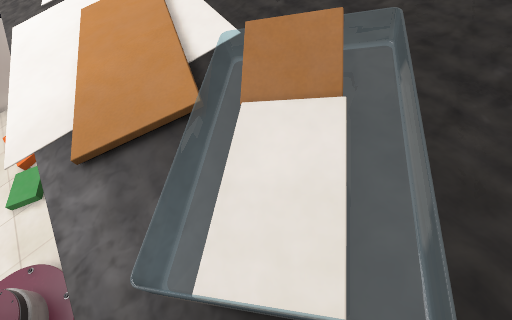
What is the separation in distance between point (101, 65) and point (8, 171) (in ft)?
5.420

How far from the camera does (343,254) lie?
0.255 meters

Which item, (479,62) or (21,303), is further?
(21,303)

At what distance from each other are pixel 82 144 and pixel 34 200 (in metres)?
1.392

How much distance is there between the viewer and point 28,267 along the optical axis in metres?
1.223

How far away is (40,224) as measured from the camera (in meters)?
1.403

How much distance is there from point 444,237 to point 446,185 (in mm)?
56

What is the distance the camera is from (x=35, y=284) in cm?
116.7

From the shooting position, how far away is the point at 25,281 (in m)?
1.188

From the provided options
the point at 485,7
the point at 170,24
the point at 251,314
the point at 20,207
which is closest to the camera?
the point at 251,314

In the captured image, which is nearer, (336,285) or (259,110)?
(336,285)

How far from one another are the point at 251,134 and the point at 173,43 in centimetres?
30.6

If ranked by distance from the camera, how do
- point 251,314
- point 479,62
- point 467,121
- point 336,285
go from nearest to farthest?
1. point 336,285
2. point 251,314
3. point 467,121
4. point 479,62

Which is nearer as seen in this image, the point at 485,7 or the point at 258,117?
the point at 258,117

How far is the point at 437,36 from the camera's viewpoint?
1.322ft

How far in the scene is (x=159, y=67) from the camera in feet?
1.674

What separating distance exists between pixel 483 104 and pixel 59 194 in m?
0.574

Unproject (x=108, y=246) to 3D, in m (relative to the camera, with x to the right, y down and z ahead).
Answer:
(-0.182, 0.107, 0.351)

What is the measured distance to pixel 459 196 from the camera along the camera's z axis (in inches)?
11.00

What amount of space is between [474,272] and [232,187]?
238 millimetres

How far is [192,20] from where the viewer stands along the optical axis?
0.602 meters

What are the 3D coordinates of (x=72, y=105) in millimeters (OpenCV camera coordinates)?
(-349, -104, 540)

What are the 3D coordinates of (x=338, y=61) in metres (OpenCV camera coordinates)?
(0.107, -0.128, 0.370)
